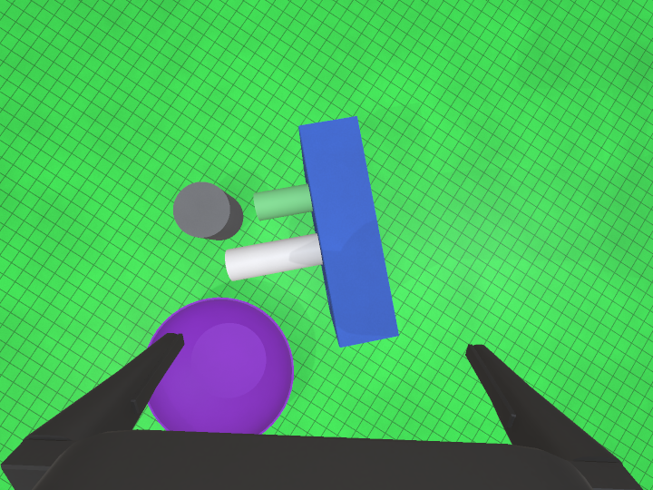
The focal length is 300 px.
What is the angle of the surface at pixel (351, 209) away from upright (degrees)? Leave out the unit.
90

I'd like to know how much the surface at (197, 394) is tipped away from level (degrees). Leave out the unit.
34

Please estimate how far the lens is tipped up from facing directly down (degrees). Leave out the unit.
3

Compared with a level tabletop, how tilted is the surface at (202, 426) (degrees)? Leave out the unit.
48

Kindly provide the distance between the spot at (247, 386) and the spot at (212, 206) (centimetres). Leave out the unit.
14.5

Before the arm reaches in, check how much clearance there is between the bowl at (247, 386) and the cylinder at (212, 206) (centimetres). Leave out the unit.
4.3

